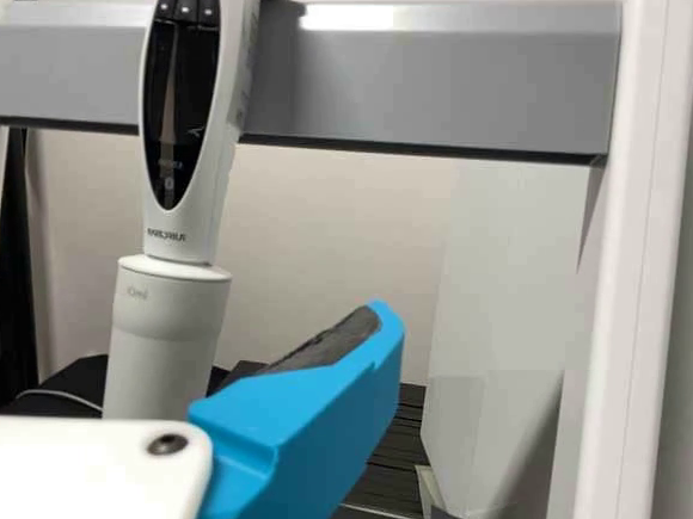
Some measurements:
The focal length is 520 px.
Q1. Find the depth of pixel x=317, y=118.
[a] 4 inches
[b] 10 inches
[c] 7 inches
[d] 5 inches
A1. c

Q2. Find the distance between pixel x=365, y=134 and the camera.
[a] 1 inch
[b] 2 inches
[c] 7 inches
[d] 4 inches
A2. c

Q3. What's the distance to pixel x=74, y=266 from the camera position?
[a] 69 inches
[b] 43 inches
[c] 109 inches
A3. b

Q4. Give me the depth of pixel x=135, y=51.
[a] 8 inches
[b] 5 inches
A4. a

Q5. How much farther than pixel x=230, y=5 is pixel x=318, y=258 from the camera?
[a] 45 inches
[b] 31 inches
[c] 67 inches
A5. b

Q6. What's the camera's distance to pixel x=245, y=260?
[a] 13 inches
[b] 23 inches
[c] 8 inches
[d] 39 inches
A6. d

